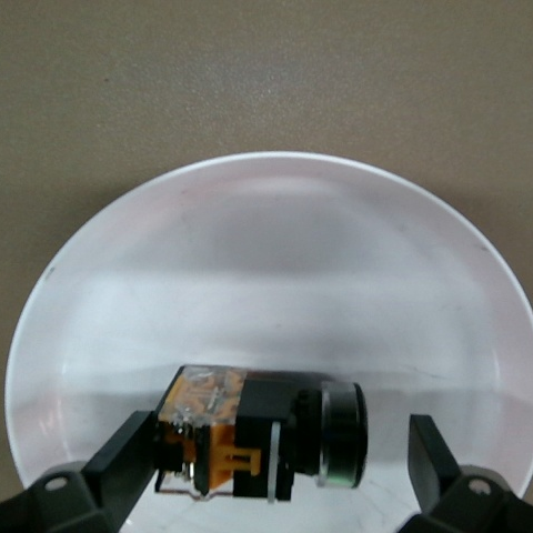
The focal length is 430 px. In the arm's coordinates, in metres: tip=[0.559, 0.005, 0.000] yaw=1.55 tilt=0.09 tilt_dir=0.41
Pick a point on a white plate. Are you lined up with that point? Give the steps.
White plate: at (279, 260)
Spot straight below the gripper: (286, 424)
Error right in the image: about 0.000 m
Error up in the image: about 0.064 m
Image right, in the arm's axes = (cos(yaw), sin(yaw)) = (cos(1.55), sin(1.55)) = (0.021, 1.000)
Image up, in the arm's axes = (-sin(yaw), cos(yaw)) = (-1.000, 0.021)
Move = error right * image right + error up * image up = 0.000 * (0.021, 1.000) + 0.064 * (-1.000, 0.021) = (-0.064, 0.001) m
New position = tip + move = (0.559, 0.005) + (-0.064, 0.001) = (0.495, 0.006) m
Length of the move = sqrt((-0.064)^2 + 0.001^2) = 0.064 m
Lined up (within 0.02 m)? 0.064 >= 0.02, so no
